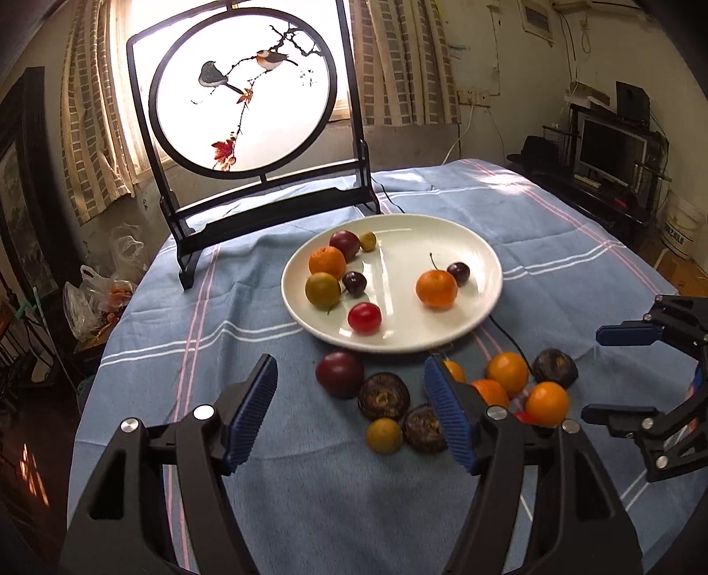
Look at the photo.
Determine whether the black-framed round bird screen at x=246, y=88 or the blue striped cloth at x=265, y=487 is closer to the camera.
blue striped cloth
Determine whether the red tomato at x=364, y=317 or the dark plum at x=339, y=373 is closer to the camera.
dark plum
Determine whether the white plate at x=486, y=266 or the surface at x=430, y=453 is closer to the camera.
surface at x=430, y=453
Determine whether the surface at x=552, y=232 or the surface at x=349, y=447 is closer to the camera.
surface at x=349, y=447
